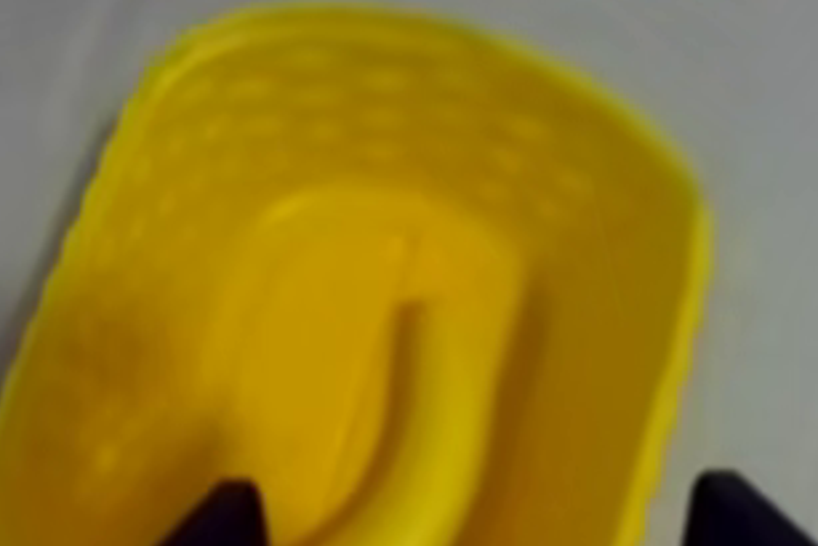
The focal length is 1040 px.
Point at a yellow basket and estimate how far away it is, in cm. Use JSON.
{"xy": [366, 312], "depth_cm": 42.5}
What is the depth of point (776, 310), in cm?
45.7
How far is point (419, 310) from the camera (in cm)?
42.7
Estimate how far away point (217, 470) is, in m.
0.40
